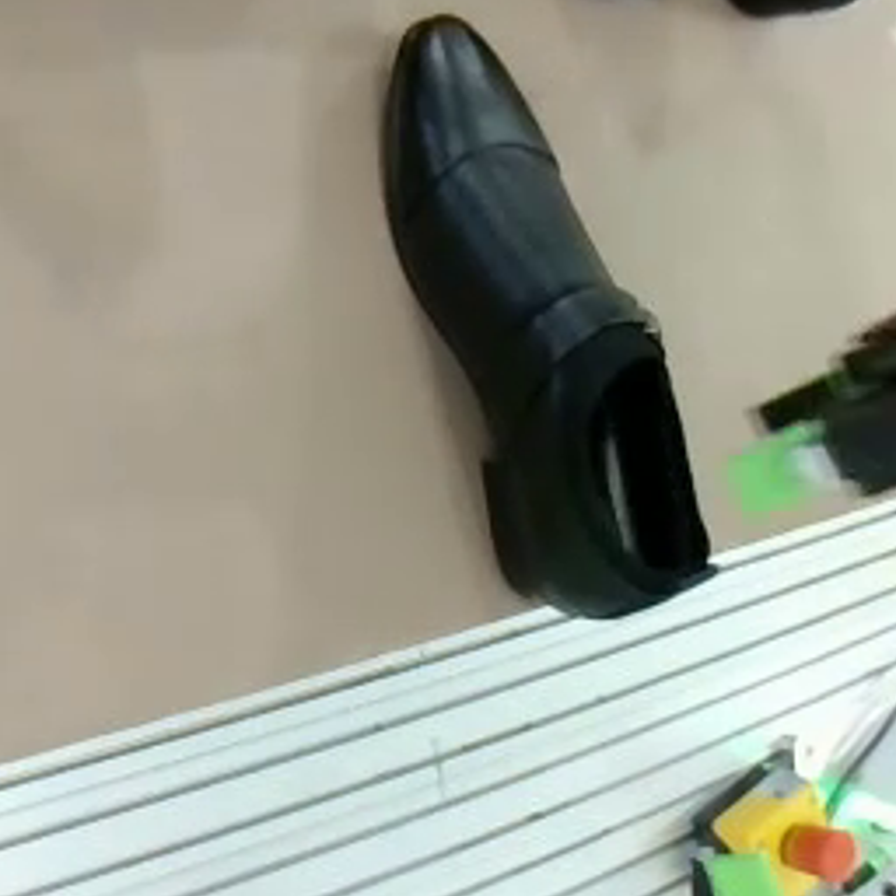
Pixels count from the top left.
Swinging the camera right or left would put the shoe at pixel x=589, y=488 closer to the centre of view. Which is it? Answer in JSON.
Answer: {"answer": "right"}
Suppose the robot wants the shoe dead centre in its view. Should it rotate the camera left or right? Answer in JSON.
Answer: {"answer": "right"}
